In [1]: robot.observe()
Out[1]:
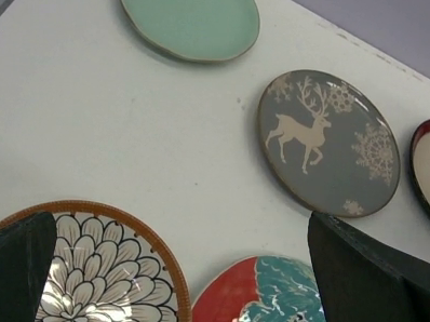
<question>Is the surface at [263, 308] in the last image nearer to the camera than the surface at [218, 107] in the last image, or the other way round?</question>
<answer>The surface at [263, 308] in the last image is the nearer one.</answer>
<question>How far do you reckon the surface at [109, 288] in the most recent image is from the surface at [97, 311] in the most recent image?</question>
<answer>My estimate is 2.2 cm.</answer>
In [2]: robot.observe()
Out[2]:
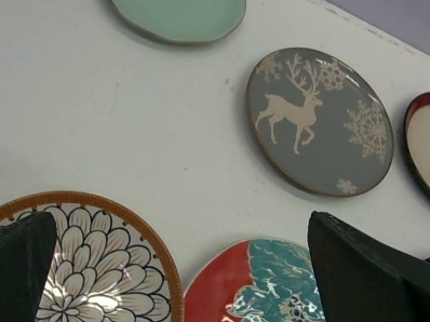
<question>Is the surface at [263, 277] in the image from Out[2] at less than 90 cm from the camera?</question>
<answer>Yes.</answer>
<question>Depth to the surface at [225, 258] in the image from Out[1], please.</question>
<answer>The surface at [225, 258] in the image from Out[1] sits about 43.5 cm away.</answer>
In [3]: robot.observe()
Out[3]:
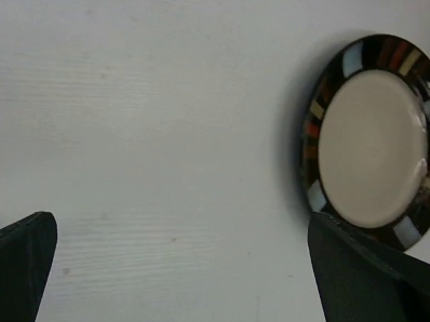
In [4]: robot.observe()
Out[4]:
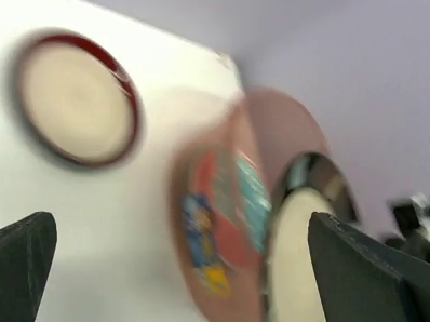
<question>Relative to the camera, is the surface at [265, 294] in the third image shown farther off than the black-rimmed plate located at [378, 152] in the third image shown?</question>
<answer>No.</answer>
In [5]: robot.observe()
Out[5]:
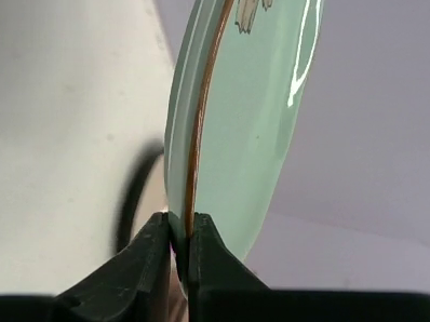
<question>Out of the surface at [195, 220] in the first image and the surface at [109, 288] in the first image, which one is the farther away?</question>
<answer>The surface at [195, 220] in the first image is more distant.</answer>
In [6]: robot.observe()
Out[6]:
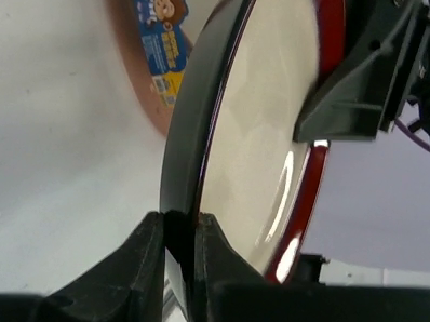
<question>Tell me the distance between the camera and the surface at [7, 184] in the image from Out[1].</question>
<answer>Approximately 38.8 cm.</answer>
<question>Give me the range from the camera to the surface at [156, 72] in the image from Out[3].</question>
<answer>31.7 cm from the camera.</answer>
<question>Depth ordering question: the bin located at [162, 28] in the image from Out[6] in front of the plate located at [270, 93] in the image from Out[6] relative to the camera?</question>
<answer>No.</answer>
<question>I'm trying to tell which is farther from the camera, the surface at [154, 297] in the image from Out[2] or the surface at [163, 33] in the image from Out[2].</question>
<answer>My answer is the surface at [163, 33] in the image from Out[2].</answer>
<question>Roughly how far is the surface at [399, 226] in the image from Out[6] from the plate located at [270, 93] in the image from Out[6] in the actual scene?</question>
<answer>Straight line: 69.9 cm.</answer>
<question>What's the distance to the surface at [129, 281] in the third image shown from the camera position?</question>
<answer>31.0 cm, roughly.</answer>
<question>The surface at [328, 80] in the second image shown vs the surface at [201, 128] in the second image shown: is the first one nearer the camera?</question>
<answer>No.</answer>
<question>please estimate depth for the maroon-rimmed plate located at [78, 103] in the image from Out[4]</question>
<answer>Roughly 58.6 cm.</answer>
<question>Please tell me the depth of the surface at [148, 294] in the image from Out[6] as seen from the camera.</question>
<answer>Somewhere near 8.7 cm.</answer>
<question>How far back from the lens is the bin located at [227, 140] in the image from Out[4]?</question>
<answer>That's 57.3 cm.</answer>
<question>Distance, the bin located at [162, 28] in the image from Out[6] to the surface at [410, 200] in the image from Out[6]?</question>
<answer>approx 58.7 cm</answer>
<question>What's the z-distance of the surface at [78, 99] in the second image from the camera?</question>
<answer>Close to 44.1 cm.</answer>
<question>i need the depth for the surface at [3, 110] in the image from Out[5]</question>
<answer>Roughly 26.3 cm from the viewpoint.</answer>
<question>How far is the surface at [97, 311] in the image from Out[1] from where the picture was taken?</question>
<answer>The camera is 36.0 cm from the surface at [97, 311] in the image from Out[1].</answer>
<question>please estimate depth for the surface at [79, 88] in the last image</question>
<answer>Looks like 41.4 cm.</answer>
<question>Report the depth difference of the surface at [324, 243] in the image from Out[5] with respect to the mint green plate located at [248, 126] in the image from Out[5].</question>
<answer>86.0 cm, approximately.</answer>
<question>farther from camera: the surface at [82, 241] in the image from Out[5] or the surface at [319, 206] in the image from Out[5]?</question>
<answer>The surface at [319, 206] in the image from Out[5] is further.</answer>
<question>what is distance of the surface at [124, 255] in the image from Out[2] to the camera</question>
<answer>It's roughly 37.6 cm from the lens.</answer>
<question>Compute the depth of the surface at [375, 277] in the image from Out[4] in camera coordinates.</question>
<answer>The camera is 9.6 cm from the surface at [375, 277] in the image from Out[4].</answer>
